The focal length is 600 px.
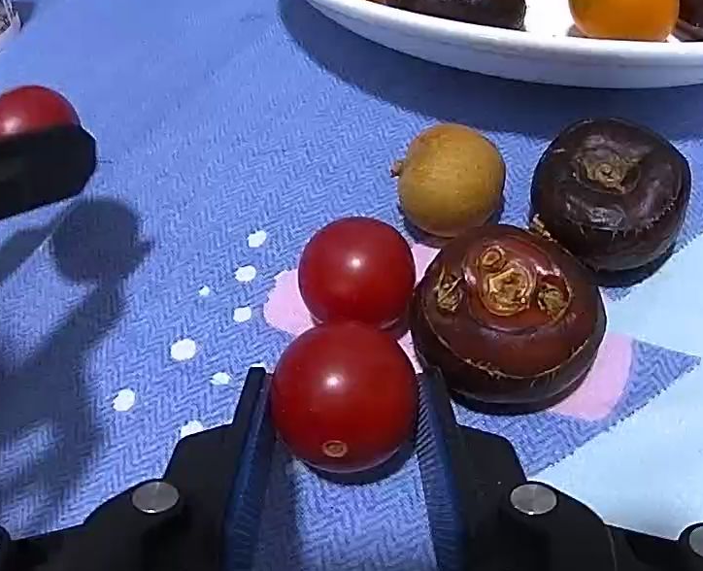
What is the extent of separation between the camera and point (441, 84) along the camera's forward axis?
19.6 cm

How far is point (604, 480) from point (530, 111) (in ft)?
0.390

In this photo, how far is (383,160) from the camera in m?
0.178

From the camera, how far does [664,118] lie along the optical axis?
17.0 cm

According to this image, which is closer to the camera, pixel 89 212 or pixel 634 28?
pixel 634 28

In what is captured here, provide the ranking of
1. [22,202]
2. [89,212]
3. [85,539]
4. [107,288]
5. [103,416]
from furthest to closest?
1. [89,212]
2. [107,288]
3. [103,416]
4. [22,202]
5. [85,539]

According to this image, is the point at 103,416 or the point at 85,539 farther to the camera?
the point at 103,416

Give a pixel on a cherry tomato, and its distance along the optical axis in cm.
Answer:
[344,399], 10.6 cm

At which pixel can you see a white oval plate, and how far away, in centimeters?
(538,54), 14.6 centimeters

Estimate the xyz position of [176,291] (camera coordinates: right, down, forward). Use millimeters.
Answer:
(-48, 2, 161)

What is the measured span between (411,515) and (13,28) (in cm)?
34.0

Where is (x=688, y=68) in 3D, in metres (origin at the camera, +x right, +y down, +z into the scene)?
(0.096, -0.059, 0.141)

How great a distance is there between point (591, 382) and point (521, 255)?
3.4 cm

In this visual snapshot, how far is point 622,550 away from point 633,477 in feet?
0.155

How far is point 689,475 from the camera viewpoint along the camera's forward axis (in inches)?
4.33

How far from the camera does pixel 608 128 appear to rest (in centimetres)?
14.0

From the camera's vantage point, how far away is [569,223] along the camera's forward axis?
0.436 ft

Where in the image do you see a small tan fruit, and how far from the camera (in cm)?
(451, 176), 14.1 cm

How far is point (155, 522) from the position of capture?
72mm

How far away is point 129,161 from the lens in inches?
7.78
